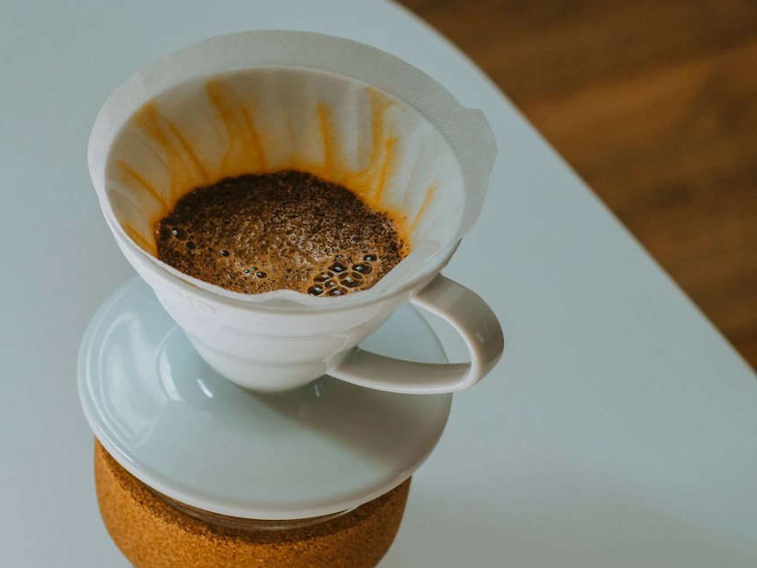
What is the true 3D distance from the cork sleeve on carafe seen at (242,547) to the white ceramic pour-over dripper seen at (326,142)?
Roughly 131 mm.
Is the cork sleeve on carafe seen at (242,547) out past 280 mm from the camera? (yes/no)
Yes.
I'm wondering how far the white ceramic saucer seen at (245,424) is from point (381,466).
Roughly 45 mm.
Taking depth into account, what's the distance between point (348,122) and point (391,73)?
Around 20 mm.
